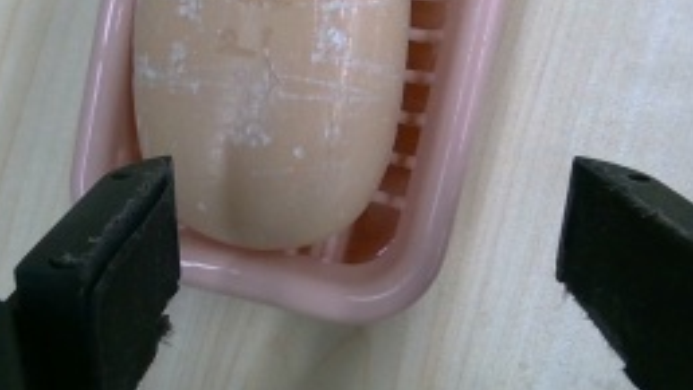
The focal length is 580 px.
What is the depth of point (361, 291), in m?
0.123
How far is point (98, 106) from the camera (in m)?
0.134
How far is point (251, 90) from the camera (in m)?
0.114
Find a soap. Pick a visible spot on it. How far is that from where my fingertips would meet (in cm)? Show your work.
Where the fingertips would meet: at (372, 192), depth ~ 11.2 cm
Soap: at (275, 4), depth ~ 11.2 cm
Forward = object depth - fingertip depth = 11.2 - 11.2 = 0.0 cm
Right of the fingertips ~ -1.9 cm
Down from the fingertips ~ -3.6 cm
Distance = sqrt(forward**2 + right**2 + down**2) = sqrt(0.0**2 + (-1.9)**2 + (-3.6)**2) = 4.1 cm
